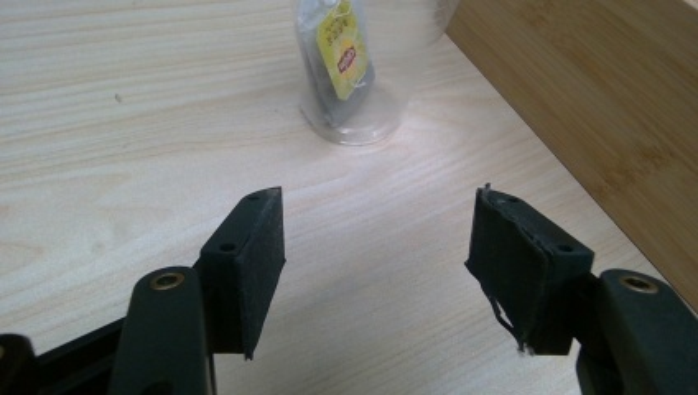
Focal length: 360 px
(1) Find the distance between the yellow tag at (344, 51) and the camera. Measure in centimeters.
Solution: About 14 cm.
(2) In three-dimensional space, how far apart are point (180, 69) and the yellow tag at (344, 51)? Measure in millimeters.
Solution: Best guess: 86 mm.
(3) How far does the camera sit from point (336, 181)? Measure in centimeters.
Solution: Roughly 15 cm from the viewpoint.
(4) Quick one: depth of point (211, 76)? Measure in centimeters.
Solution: It's roughly 17 cm from the lens.
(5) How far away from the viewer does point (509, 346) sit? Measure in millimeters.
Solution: That's 123 mm.
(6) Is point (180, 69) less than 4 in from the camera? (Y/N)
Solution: N
